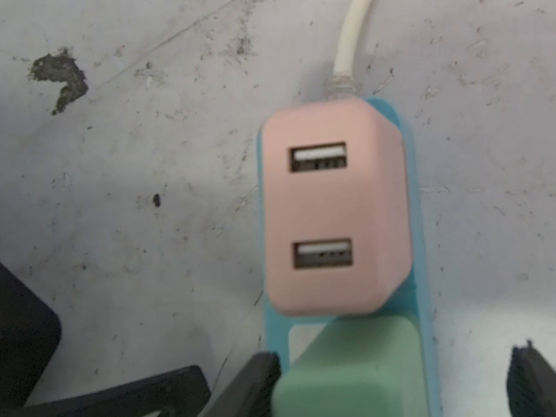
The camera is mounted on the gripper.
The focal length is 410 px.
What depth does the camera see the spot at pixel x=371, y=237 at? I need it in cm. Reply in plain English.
It's roughly 8.1 centimeters from the lens.
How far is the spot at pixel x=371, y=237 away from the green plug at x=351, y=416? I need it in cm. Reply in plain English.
approx 3.1 centimeters
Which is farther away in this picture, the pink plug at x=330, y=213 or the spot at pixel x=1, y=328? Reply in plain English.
I'd go with the spot at pixel x=1, y=328.
